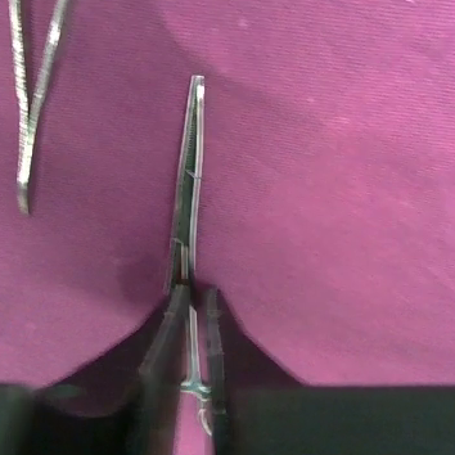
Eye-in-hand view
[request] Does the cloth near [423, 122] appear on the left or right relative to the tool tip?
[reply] right
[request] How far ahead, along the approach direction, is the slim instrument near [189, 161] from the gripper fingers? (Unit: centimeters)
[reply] approx. 1.5 cm
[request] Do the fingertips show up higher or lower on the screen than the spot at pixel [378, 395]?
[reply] higher
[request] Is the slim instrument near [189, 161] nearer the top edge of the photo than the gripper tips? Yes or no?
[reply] yes
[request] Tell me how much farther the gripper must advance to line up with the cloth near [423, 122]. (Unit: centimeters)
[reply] approx. 1.5 cm
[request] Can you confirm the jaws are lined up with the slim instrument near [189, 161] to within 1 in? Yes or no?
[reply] no
